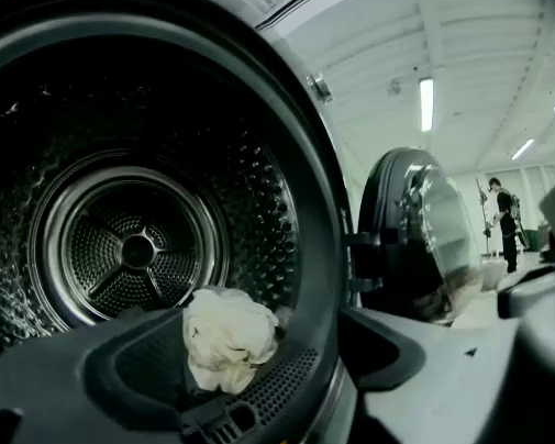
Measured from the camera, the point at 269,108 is 15.4 centimeters away.
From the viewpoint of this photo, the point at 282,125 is 17.1 centimeters away.
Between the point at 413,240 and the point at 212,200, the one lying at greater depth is the point at 212,200.
